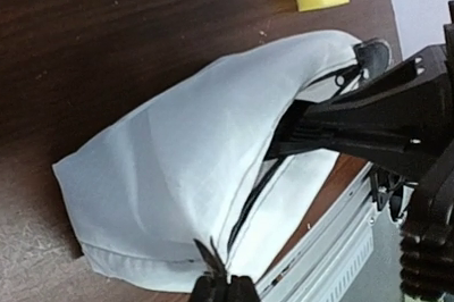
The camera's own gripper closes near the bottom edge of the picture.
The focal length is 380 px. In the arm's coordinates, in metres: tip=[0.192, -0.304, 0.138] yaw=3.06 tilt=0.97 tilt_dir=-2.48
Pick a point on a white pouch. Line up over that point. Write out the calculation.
White pouch: pixel (166, 179)
Going straight down, the gripper lands at: (44, 222)
Offset right in the image ~ 0.010 m
Offset up in the image ~ 0.030 m
Image right, in the arm's axes = (cos(yaw), sin(yaw)) = (cos(3.06), sin(3.06)) = (-0.997, 0.082)
Image up, in the arm's axes = (-sin(yaw), cos(yaw)) = (-0.082, -0.997)
Move = offset right * image right + offset up * image up = 0.010 * (-0.997, 0.082) + 0.030 * (-0.082, -0.997) = (-0.012, -0.029) m
Target = tip + move = (0.192, -0.304) + (-0.012, -0.029) = (0.180, -0.333) m
Length of the move = sqrt((-0.012)**2 + (-0.029)**2) = 0.031 m
Lined up before moving (within 0.02 m)? 0.031 >= 0.02, so no
